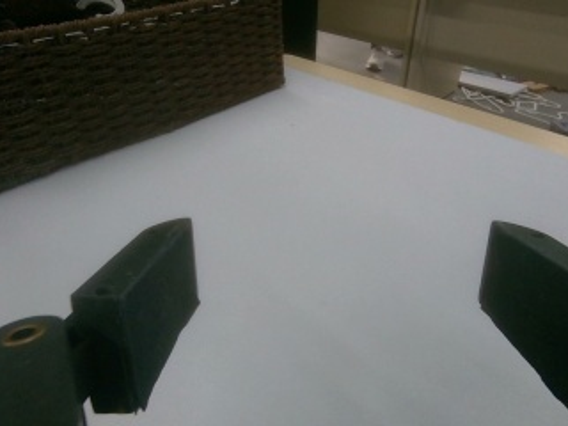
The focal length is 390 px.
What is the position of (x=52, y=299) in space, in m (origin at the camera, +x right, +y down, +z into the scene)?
(-0.150, 0.056, 0.256)

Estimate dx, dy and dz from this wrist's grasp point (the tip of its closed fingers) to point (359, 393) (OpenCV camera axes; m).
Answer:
(0.025, 0.088, 0.087)

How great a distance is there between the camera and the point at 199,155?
395 millimetres

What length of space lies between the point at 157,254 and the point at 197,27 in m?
0.393

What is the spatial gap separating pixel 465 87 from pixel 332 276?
2275 mm

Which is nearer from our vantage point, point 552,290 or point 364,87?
point 552,290

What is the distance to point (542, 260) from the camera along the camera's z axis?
0.259 ft

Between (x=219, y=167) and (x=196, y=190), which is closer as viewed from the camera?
(x=196, y=190)

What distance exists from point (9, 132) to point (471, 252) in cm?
38.8

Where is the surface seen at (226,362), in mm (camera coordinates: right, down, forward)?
(-32, 84, 216)

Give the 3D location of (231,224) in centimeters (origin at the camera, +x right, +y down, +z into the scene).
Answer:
(-4.1, 0.9, 30.9)

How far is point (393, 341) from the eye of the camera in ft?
0.726

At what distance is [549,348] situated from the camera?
3.01 inches

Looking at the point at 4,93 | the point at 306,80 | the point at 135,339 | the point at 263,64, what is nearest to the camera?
the point at 135,339

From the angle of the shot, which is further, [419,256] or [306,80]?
[306,80]

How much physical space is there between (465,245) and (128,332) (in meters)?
0.266

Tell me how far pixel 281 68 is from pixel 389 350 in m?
0.408

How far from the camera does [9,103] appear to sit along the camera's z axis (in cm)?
33.0

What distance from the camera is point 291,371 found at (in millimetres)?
210

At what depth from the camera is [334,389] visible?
0.660 feet

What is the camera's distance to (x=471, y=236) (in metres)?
0.288

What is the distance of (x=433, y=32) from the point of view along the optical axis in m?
1.580

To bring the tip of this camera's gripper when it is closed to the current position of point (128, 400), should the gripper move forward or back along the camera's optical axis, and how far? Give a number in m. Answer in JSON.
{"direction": "back", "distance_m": 0.040}

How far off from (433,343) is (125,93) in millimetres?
353

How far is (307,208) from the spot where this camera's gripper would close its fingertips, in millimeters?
210

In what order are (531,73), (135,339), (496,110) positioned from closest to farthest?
(135,339) < (531,73) < (496,110)

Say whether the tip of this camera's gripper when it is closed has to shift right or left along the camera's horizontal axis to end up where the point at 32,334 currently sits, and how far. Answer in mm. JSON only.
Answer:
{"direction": "left", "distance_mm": 56}
